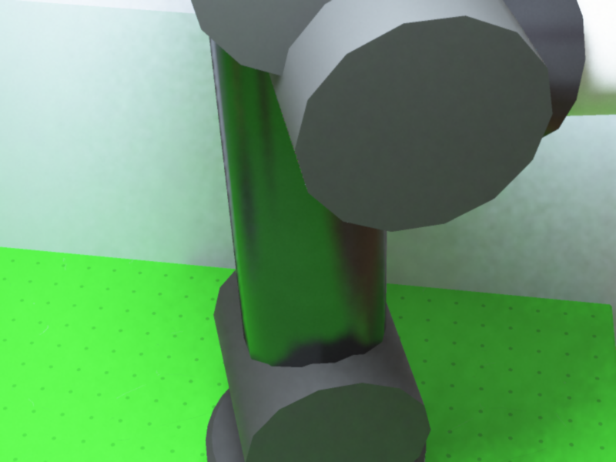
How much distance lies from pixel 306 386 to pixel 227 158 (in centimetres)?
13.0

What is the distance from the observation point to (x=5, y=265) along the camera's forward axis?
854mm

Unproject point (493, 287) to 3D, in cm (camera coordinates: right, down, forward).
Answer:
(13.2, 4.0, 83.2)

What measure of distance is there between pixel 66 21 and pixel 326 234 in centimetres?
27.9

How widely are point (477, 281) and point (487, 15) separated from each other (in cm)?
42.9

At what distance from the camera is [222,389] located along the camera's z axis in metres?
0.769

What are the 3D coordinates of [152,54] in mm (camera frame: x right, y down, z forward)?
(-98, -111, 733)

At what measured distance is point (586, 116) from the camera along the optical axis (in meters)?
0.723

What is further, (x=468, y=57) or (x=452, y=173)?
(x=452, y=173)

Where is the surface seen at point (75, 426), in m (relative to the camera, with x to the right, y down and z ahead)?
(-0.149, 0.125, 0.746)

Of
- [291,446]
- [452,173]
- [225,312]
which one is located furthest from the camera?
[225,312]

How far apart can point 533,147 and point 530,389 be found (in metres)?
0.344

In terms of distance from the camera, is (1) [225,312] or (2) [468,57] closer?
(2) [468,57]

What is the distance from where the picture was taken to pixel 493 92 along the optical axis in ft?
1.432

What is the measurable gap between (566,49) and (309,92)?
117mm

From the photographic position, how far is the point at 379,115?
432mm

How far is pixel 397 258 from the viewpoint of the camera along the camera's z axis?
824mm

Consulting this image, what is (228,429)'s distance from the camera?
70.1 cm

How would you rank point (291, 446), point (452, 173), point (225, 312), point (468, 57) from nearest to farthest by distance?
point (468, 57)
point (452, 173)
point (291, 446)
point (225, 312)

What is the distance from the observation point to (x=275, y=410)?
0.591 m

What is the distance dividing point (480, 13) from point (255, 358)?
265 millimetres

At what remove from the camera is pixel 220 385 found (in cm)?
77.1
